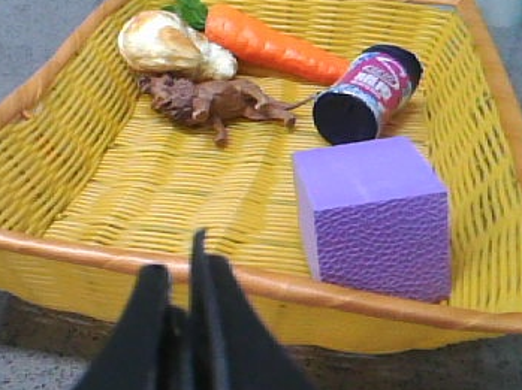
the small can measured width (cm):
4.2
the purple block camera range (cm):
32.9
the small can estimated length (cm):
8.7
